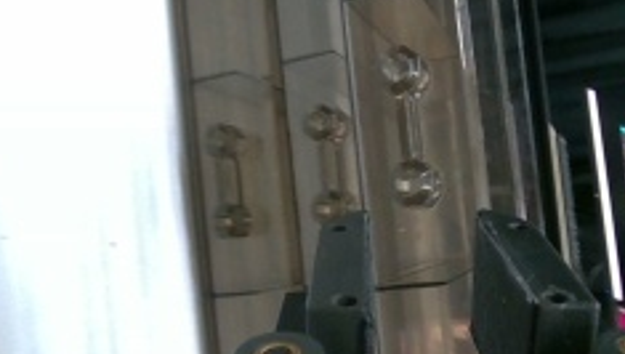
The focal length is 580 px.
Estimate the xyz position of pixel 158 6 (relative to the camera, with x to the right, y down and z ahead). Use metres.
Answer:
(-0.050, -0.055, 0.200)

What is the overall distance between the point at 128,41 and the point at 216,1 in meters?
0.032

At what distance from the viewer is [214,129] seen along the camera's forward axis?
191mm

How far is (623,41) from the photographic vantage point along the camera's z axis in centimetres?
174.8

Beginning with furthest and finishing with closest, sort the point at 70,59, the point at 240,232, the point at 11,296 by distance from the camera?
1. the point at 240,232
2. the point at 70,59
3. the point at 11,296

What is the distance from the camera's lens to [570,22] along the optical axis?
181.5 centimetres

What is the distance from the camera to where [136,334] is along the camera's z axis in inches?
6.67

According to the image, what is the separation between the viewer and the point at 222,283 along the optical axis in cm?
19.2

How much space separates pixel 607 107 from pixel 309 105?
60.28 inches

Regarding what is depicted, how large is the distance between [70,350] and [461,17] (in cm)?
13.7

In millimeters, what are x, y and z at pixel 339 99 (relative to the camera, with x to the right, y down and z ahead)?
(9, -23, 178)

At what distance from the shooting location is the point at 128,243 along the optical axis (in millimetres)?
172

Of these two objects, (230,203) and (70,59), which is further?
(230,203)

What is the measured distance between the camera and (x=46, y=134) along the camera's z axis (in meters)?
0.153

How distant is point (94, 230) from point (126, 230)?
0.46 inches

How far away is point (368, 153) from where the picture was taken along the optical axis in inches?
6.72

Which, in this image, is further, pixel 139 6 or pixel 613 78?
pixel 613 78

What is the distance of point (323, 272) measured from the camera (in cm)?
8.4

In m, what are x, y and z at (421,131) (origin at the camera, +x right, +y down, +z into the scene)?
(0.032, -0.013, 0.165)

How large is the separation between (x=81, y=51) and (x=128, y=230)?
5.1 cm

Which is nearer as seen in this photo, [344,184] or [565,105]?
[344,184]

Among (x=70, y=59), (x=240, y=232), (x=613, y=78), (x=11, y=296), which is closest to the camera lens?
(x=11, y=296)

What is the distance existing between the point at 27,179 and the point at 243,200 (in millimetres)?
61
